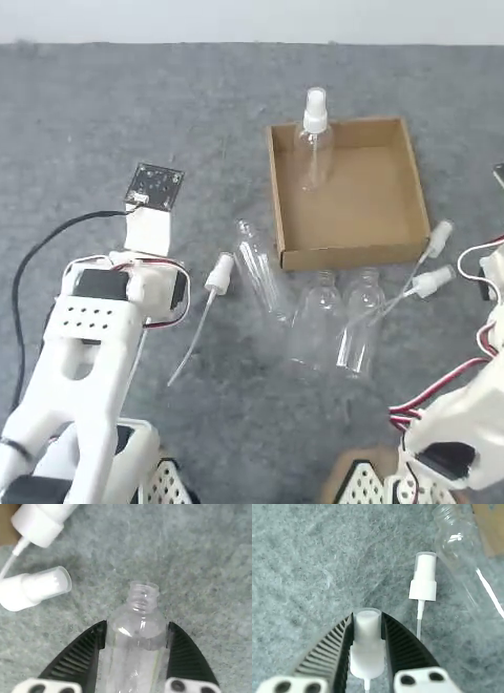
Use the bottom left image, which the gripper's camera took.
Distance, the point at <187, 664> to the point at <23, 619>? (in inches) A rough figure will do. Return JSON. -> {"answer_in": 5}
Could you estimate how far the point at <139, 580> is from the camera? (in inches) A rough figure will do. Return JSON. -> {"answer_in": 5}
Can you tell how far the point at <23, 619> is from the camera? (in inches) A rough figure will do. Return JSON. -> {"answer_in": 5}
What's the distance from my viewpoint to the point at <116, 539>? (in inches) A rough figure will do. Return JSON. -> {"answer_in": 5}
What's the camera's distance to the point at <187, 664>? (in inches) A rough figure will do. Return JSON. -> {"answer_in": 3}
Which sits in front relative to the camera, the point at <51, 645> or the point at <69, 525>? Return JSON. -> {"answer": "point at <69, 525>"}
